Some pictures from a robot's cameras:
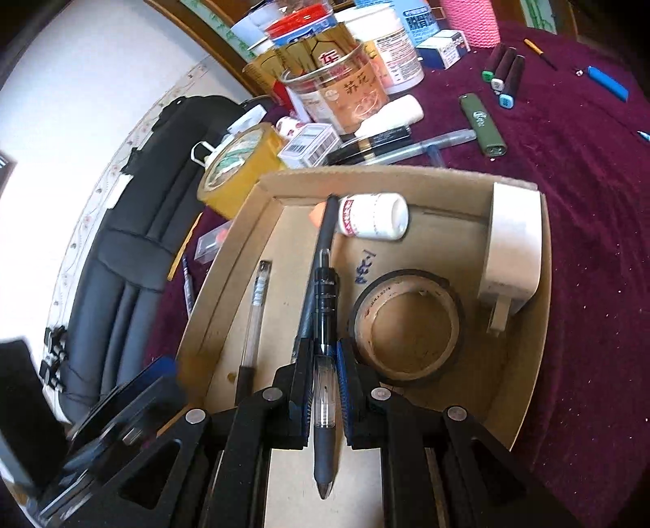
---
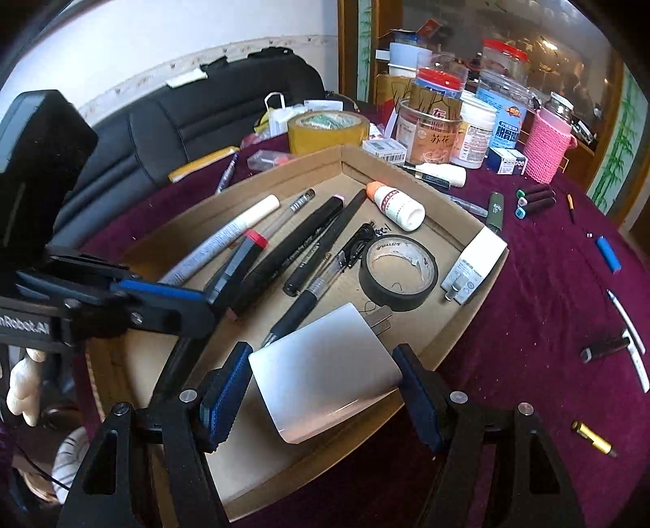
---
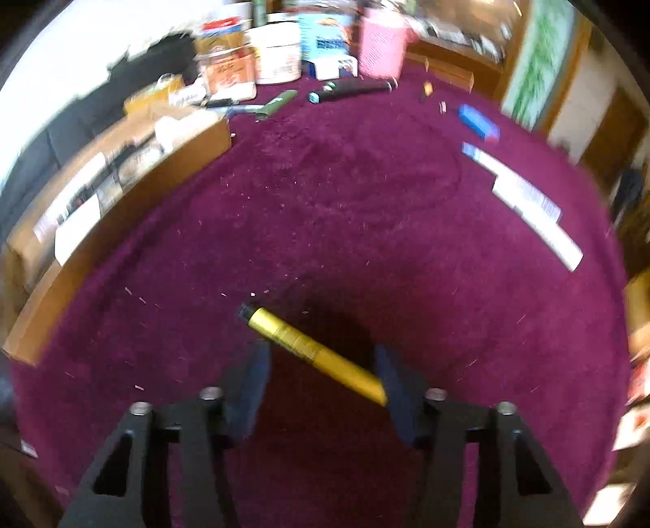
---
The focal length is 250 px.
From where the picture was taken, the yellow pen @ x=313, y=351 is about 11.6 centimeters away.
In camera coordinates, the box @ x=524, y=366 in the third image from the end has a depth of 7.7 centimeters.
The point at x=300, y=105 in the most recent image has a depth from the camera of 26.6 centimeters.
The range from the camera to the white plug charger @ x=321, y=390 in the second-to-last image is 9.3 centimeters.
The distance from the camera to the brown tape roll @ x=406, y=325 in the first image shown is 12.8 centimeters.
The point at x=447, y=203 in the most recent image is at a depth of 18.9 centimeters.
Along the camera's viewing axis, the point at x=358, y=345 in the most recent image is 13.2 centimeters out.
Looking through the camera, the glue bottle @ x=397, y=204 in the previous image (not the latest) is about 20.7 centimeters away.
